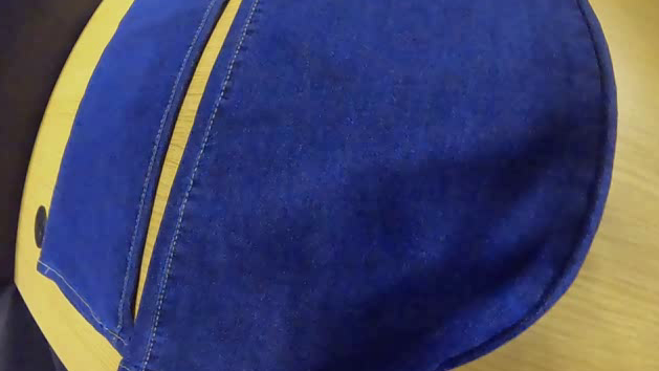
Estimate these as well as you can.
From this vantage point, how far off is the spot at pixel 183,182? (in centimeters) Answer in a sentence.
The camera is separated from the spot at pixel 183,182 by 17.7 cm.
What is the direct line distance between the spot at pixel 474,289 and the spot at pixel 339,202? (in centimeters) Answer in a sentence.
The spot at pixel 474,289 and the spot at pixel 339,202 sit about 6.3 cm from each other.
What distance separates the spot at pixel 339,202 from the camera? (in centimeters) Answer in a sentence.
The spot at pixel 339,202 has a depth from the camera of 13.2 cm.
